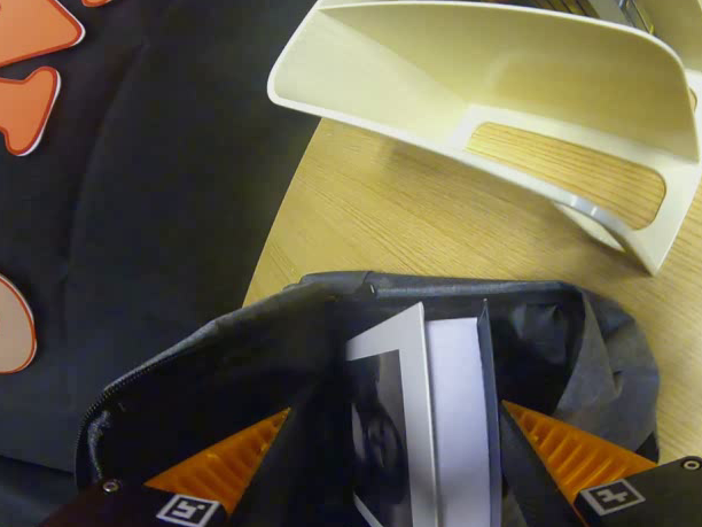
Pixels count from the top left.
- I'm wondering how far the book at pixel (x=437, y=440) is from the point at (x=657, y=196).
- 213 millimetres.
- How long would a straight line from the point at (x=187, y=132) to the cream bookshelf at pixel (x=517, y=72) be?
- 388 millimetres.
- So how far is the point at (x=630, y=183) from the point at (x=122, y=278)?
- 574 millimetres.
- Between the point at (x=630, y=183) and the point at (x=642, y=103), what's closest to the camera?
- The point at (x=642, y=103).
